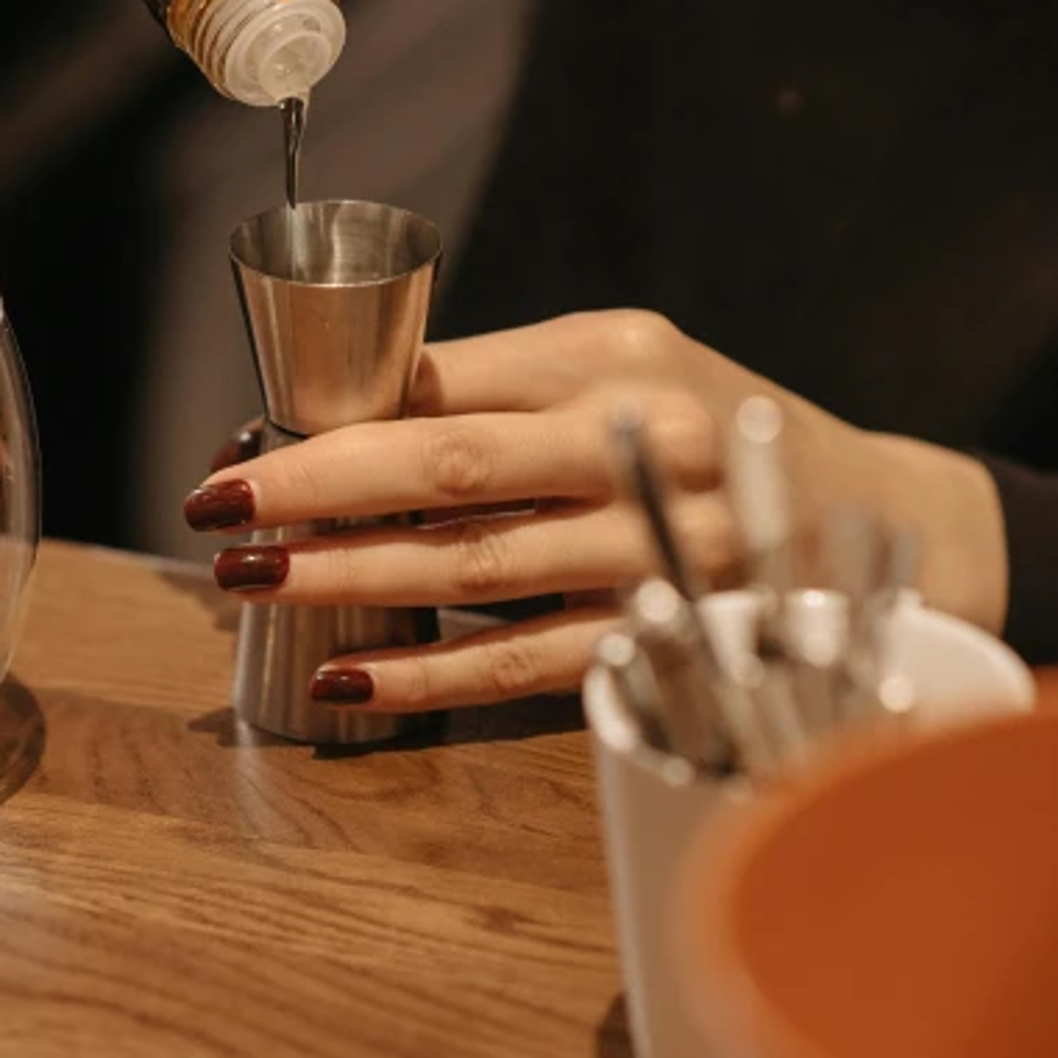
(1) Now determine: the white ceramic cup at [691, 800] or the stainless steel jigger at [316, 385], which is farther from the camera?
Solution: The stainless steel jigger is further away.
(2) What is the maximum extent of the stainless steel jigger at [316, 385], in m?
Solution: I make the stainless steel jigger at [316, 385] about 0.112 m.
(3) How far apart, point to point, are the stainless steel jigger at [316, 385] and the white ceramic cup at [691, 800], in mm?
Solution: approx 169 mm
